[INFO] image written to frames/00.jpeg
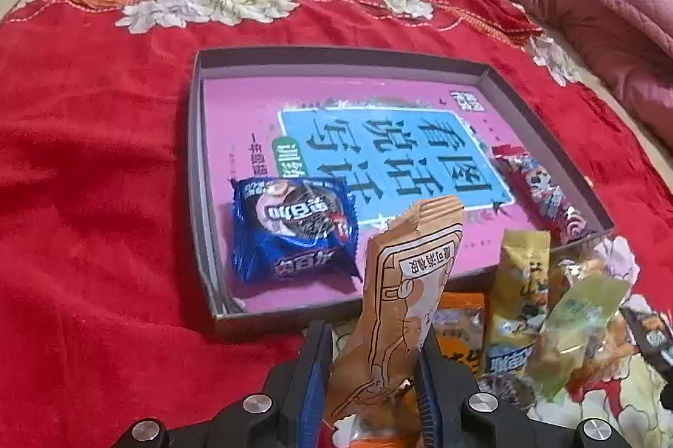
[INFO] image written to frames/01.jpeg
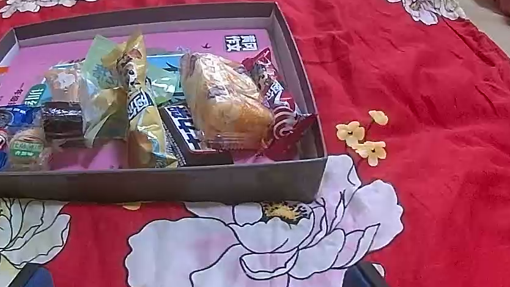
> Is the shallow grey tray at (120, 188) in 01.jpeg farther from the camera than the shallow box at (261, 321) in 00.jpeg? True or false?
True
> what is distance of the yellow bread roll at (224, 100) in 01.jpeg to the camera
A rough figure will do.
23cm
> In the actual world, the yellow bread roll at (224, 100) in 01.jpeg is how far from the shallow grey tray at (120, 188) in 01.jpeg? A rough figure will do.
8cm
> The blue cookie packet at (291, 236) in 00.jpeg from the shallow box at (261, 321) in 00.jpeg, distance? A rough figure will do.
5cm
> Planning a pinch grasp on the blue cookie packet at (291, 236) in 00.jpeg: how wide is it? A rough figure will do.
7cm
